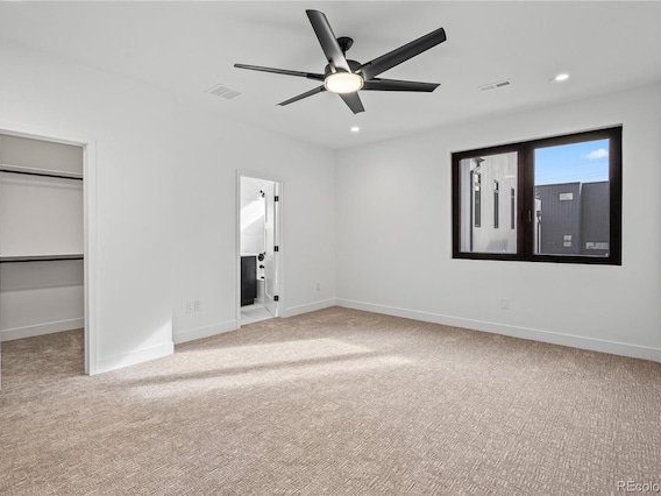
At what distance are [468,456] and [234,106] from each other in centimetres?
408

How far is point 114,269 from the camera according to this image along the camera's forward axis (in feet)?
11.0

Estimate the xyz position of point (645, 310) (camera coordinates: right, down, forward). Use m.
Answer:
(3.23, 0.64, 3.77)

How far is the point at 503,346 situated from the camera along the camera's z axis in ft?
13.7

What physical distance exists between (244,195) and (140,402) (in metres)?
4.76

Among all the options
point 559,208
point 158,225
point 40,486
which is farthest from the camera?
point 559,208

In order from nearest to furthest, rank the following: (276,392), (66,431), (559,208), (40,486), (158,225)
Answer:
1. (40,486)
2. (66,431)
3. (276,392)
4. (158,225)
5. (559,208)

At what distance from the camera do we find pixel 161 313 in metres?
3.73

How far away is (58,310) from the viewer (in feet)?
15.3

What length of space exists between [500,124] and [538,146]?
20.8 inches

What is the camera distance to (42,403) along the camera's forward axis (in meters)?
2.64

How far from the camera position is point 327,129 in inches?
204

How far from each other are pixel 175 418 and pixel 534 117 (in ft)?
16.1

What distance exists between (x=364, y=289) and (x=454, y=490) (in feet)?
14.2

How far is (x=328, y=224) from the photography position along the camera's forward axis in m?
6.34

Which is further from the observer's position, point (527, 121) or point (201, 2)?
point (527, 121)

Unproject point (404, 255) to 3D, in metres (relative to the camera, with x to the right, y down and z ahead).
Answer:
(1.14, 0.12, 5.59)

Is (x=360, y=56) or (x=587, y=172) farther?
(x=587, y=172)

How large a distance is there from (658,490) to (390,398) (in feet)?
4.96

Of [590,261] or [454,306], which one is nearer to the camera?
[590,261]

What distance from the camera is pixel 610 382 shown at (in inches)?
124

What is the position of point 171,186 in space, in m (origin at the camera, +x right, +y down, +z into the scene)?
(-1.72, -0.66, 3.82)

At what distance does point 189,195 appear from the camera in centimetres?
422
